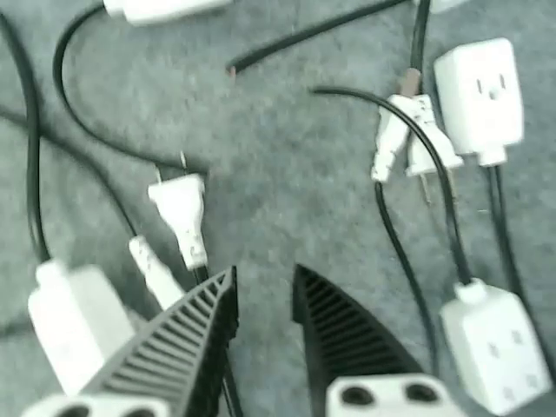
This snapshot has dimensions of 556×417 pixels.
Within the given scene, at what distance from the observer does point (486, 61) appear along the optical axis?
174mm

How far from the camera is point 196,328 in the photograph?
94 mm

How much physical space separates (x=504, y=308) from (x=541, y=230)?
0.149ft

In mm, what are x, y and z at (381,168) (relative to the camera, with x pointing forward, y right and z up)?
(181, 52, 16)

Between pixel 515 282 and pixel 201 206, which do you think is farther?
pixel 515 282

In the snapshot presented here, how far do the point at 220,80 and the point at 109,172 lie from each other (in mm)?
63

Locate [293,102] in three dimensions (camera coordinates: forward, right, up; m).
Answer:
(0.178, 0.011, 0.046)

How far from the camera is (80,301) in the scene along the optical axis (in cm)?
13.9

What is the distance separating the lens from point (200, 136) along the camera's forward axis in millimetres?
175

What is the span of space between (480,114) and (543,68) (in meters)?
0.048

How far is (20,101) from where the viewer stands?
0.170 m

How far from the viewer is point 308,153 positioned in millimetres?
178

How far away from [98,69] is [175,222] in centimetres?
7.7

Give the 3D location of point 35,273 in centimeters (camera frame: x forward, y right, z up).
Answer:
(16.4, -9.7, -2.9)

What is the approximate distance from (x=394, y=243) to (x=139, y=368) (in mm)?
133

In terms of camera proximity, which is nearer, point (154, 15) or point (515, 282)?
point (154, 15)

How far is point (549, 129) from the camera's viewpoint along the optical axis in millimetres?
193

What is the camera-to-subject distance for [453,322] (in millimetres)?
182

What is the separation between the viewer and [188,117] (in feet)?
0.574

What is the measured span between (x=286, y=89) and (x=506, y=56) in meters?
0.097
